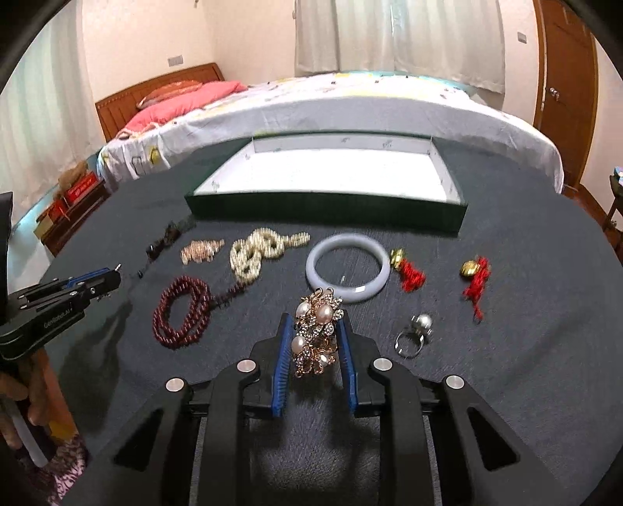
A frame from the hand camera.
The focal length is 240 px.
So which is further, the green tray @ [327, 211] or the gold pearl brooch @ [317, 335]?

the green tray

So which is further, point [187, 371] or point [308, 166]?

point [308, 166]

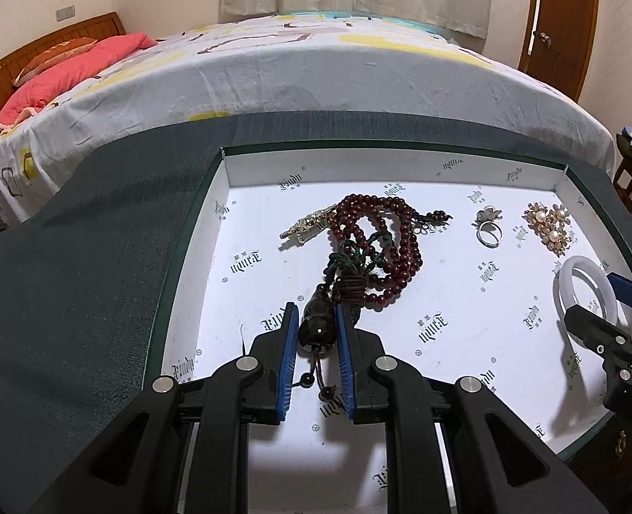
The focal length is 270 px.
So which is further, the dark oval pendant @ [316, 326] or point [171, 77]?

point [171, 77]

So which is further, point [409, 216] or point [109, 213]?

point [109, 213]

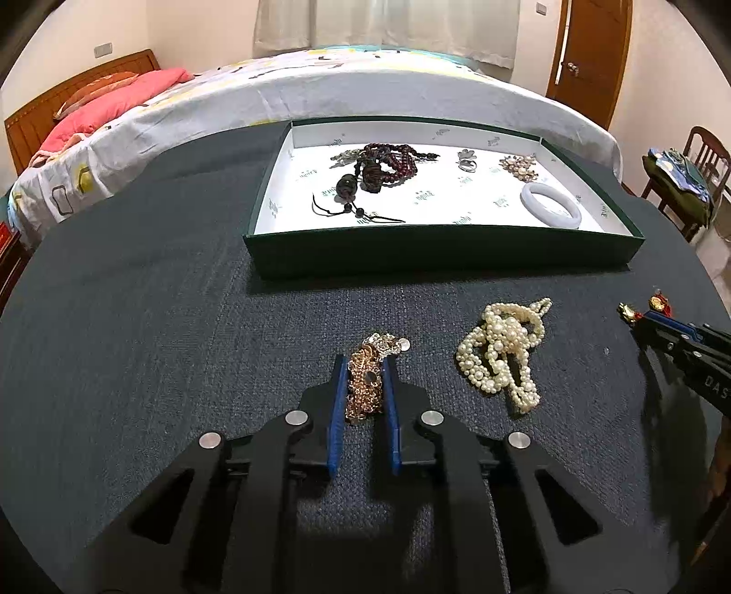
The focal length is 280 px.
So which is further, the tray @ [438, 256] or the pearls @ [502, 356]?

the tray

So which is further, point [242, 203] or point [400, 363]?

point [242, 203]

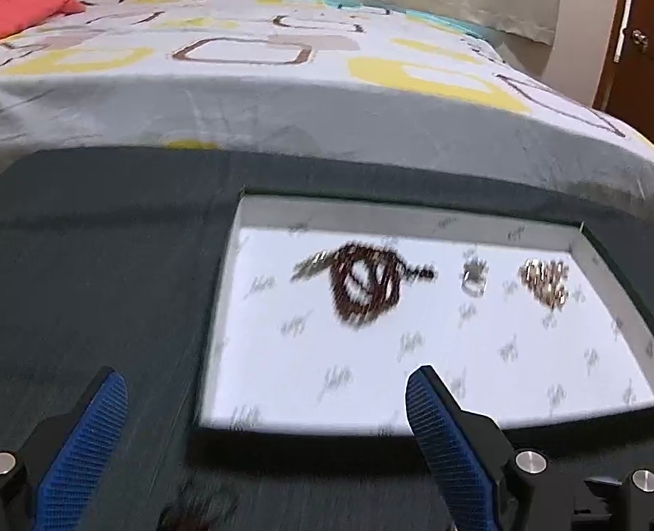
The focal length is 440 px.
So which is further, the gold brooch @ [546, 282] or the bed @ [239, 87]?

the bed

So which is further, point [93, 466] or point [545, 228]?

point [545, 228]

